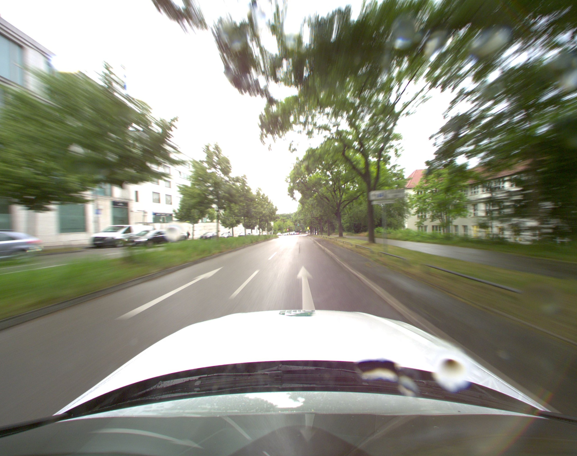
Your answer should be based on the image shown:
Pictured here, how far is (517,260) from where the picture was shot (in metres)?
7.20

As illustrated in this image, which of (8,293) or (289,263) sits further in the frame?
(289,263)

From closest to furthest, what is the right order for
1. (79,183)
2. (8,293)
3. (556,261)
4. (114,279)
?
1. (8,293)
2. (114,279)
3. (556,261)
4. (79,183)

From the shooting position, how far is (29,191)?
472 inches

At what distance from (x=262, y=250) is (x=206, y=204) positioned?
5.19 meters

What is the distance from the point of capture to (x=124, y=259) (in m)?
8.24

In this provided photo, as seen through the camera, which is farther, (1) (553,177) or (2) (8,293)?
(1) (553,177)

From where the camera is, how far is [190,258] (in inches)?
404

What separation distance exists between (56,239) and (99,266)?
21.4 metres

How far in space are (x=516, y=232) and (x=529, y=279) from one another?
1119 centimetres

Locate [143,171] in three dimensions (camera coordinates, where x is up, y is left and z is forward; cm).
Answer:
(218, 564, 870)

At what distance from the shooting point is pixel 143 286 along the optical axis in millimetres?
6405

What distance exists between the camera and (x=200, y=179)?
1525 cm

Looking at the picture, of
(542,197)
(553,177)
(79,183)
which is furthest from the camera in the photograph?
(79,183)

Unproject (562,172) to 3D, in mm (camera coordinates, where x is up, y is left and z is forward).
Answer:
(2540, -12784, 9915)

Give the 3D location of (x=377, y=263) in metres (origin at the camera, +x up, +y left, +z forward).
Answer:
(-1.36, -3.43, 8.38)

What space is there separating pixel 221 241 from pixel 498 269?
14584 millimetres

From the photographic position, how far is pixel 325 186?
2764cm

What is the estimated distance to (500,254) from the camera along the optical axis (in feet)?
28.0

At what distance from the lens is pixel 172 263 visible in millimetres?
8911

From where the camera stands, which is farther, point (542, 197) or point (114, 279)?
point (542, 197)

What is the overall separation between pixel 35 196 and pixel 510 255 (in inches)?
923

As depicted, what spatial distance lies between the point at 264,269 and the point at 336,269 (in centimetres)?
259
